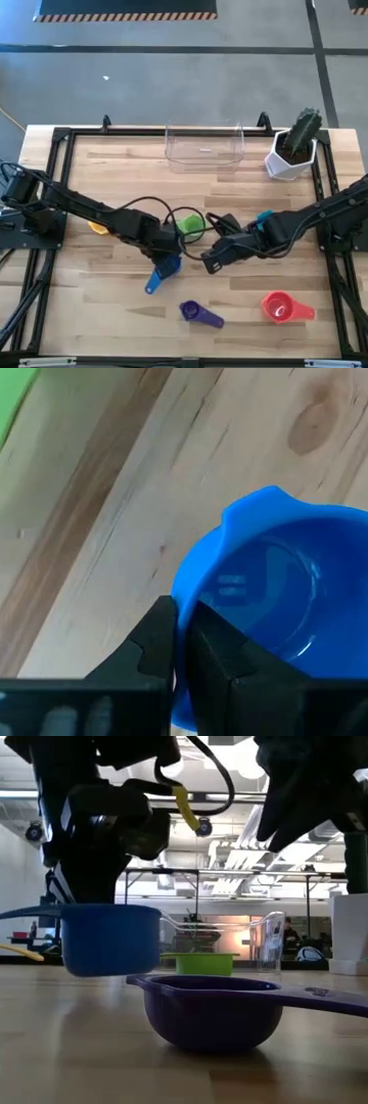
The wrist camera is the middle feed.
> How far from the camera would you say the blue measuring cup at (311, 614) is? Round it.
0.13 m.
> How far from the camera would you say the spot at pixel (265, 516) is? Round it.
0.08 m.
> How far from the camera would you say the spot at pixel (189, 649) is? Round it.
0.09 m.
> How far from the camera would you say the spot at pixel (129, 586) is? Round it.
0.14 m.
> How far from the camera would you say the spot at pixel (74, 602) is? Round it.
0.13 m.
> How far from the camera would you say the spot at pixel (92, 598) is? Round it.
0.14 m.
